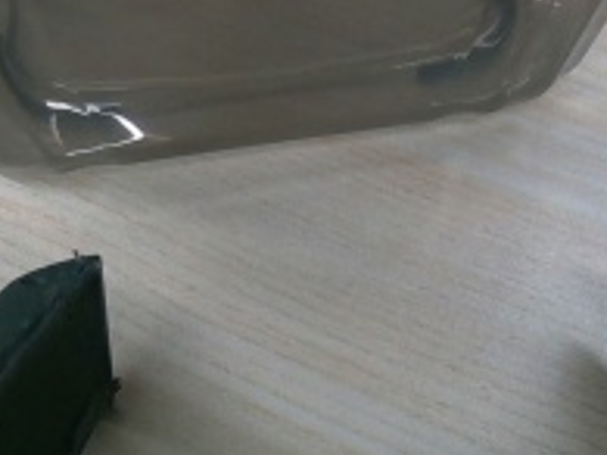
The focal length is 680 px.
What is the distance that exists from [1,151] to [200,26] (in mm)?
46

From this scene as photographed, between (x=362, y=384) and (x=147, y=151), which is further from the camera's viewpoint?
(x=147, y=151)

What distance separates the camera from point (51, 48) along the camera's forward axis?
13.4 centimetres

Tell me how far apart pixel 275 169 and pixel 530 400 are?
0.058 m

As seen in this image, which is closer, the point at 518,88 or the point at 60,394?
the point at 60,394

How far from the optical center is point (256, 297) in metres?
0.110

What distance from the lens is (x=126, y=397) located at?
0.335ft

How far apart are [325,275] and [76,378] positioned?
4.6 centimetres

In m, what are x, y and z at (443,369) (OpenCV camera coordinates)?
(0.022, 0.022, 0.104)

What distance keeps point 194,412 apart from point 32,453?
0.035 m

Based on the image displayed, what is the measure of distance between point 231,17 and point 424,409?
86 mm

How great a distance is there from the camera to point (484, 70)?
0.132 meters

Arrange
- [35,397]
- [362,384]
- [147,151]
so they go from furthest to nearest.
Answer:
[147,151], [362,384], [35,397]

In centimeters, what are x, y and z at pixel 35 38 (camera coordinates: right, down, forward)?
(-5.3, -3.7, 13.5)

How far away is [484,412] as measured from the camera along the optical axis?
0.100 m

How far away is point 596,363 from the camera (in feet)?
0.341

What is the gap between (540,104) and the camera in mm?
130

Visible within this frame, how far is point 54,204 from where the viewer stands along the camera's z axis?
119 mm

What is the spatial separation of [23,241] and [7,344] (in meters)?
0.054

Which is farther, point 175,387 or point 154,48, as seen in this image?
point 154,48

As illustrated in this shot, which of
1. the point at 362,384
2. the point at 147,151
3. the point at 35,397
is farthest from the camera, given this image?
the point at 147,151

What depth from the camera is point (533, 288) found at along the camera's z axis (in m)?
0.111

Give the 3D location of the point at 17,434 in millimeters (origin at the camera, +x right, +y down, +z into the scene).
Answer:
(-27, 20, 64)
